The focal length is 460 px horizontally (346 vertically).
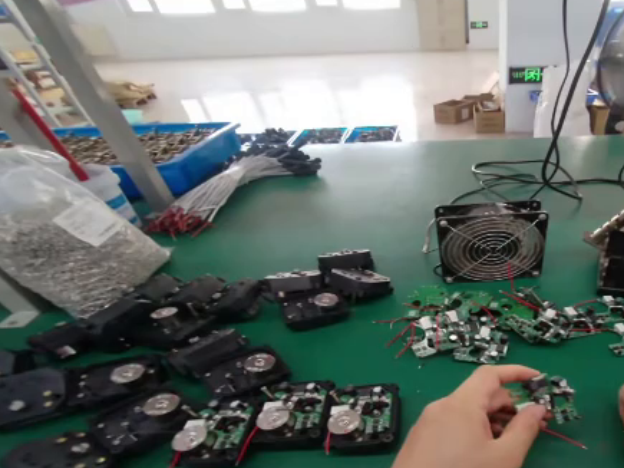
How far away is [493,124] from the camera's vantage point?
3356 millimetres

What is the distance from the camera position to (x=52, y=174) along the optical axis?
2.042 ft

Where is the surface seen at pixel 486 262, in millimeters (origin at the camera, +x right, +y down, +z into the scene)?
(191, 39, 497)

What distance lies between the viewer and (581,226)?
0.647 metres

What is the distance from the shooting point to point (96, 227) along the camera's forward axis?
2.025ft

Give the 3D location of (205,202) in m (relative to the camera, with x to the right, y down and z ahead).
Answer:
(-0.156, -0.060, 0.856)

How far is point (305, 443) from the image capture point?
342 millimetres

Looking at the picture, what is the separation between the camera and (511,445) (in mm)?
238

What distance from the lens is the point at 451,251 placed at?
503mm

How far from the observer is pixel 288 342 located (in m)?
0.501

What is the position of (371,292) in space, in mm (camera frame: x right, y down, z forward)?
(62, 84, 517)

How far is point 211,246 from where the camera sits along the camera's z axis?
83.4cm

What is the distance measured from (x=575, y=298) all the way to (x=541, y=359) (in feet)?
0.567
